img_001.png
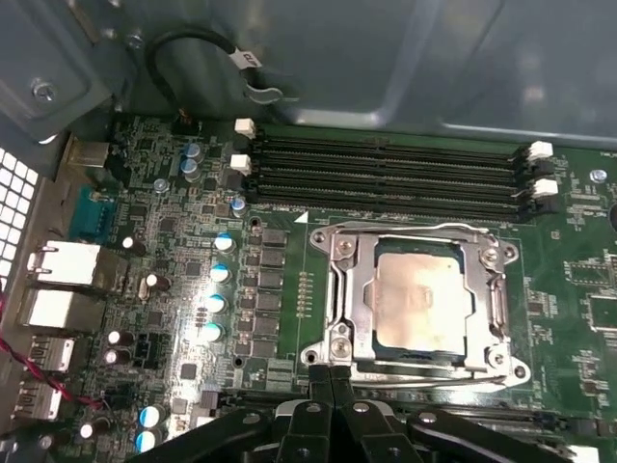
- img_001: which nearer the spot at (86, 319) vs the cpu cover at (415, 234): the spot at (86, 319)
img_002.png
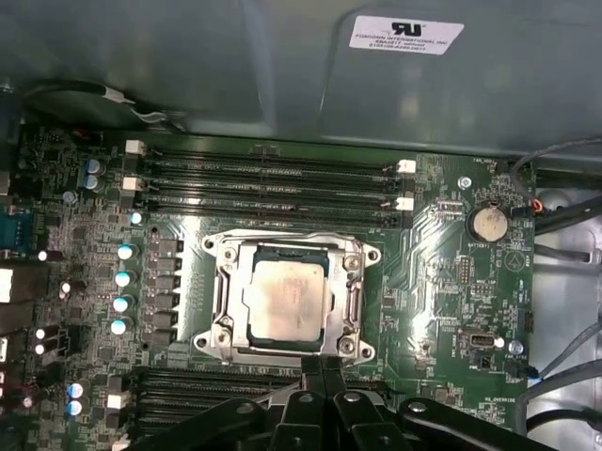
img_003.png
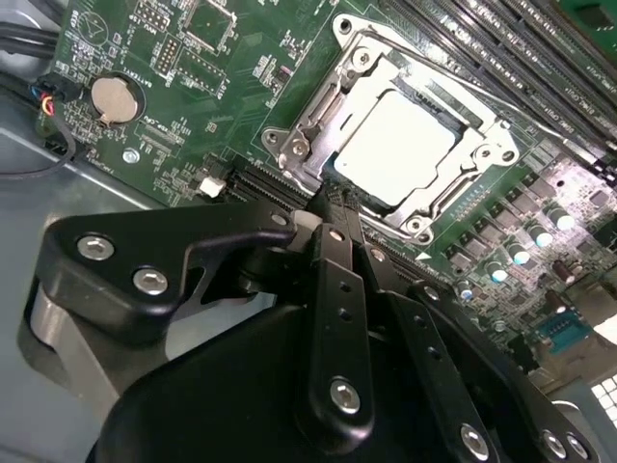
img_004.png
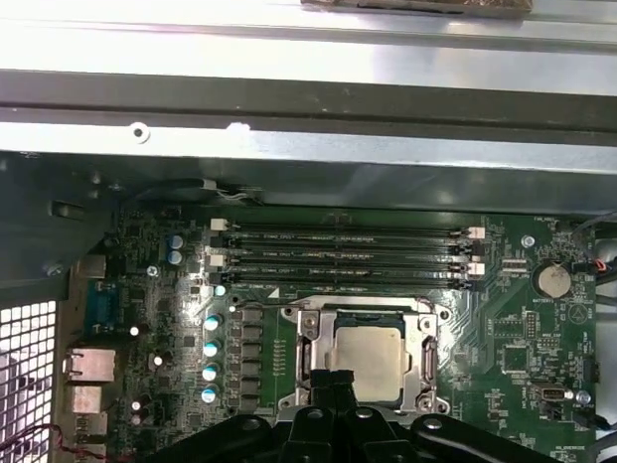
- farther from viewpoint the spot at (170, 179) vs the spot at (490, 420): the spot at (490, 420)
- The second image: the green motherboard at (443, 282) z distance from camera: 216 mm
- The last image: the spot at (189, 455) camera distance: 94 mm
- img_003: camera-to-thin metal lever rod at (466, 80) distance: 158 mm
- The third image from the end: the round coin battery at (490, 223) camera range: 213 mm
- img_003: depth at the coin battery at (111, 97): 164 mm
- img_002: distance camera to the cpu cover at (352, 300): 208 mm
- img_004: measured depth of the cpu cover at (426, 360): 230 mm
